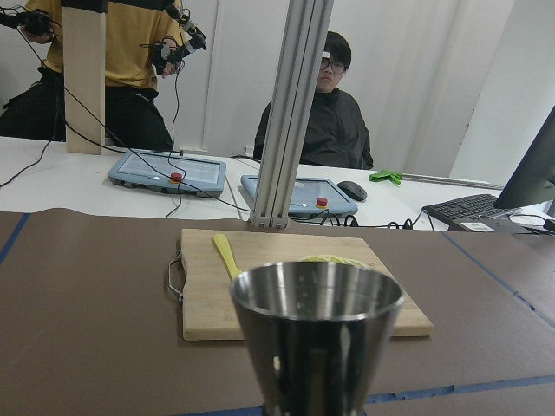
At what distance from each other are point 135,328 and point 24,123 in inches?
45.64

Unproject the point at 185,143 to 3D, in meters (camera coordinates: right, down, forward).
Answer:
(-0.594, -0.428, 2.580)

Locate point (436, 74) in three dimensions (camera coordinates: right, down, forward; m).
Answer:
(1.002, -0.856, 2.545)

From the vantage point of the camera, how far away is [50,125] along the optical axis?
132.8 centimetres

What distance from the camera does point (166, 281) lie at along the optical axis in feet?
1.803

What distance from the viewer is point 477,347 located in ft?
1.792

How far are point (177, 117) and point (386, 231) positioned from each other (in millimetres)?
1958

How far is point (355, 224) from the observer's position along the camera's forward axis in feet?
2.874

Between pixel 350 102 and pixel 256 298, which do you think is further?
pixel 350 102

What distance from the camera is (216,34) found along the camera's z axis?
92.27 inches

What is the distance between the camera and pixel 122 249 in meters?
0.600

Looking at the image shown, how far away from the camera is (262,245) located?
65.1 centimetres

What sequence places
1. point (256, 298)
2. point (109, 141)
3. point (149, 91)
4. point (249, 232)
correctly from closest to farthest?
point (256, 298) < point (249, 232) < point (109, 141) < point (149, 91)

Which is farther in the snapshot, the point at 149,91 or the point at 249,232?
the point at 149,91

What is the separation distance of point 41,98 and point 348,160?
45.97 inches

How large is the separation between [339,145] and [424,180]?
1.253 feet

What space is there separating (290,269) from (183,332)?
333mm

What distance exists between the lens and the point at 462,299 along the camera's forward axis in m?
0.653

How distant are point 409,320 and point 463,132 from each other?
2083 millimetres

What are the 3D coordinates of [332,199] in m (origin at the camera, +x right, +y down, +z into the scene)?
(0.155, -0.030, 1.144)

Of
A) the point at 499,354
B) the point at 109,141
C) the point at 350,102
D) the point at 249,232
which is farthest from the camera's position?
the point at 350,102

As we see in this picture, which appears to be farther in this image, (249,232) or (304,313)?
(249,232)

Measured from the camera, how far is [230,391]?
40.8 centimetres
